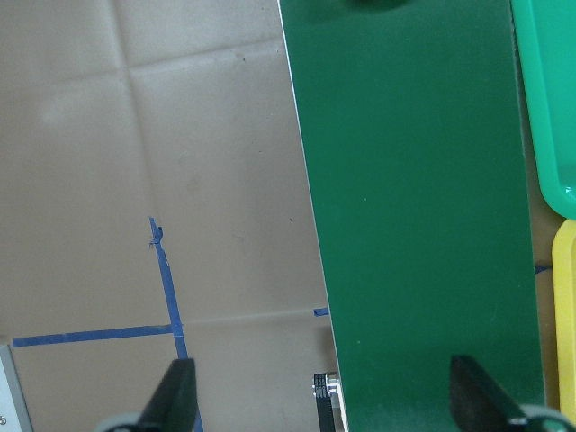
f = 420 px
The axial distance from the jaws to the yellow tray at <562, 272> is 7 in.
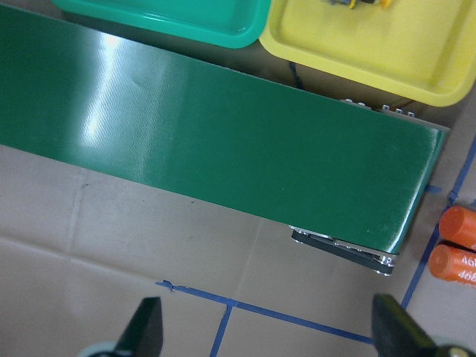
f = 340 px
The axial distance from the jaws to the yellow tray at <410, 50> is 11 in.
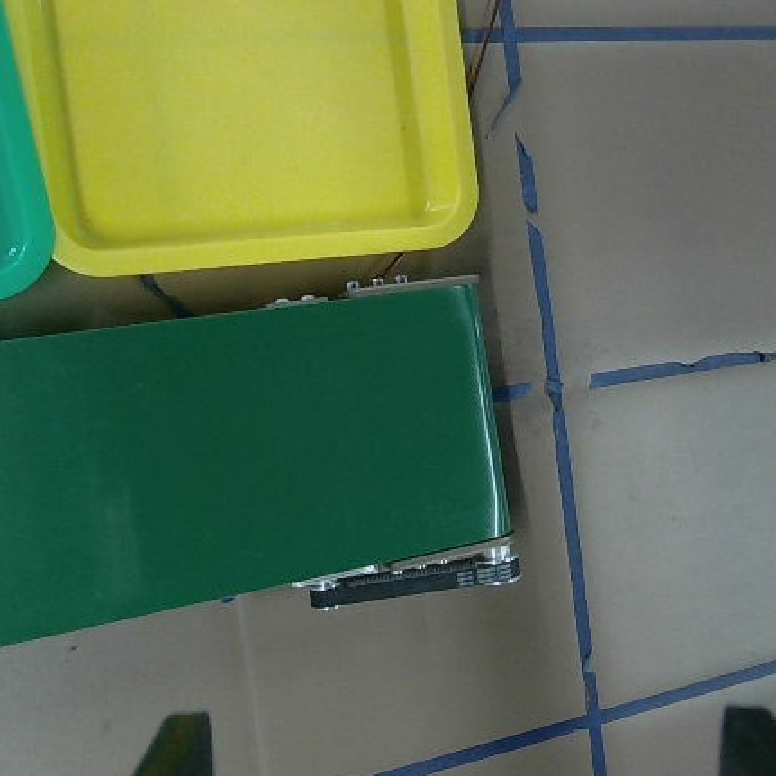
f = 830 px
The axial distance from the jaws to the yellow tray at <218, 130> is 14 in.
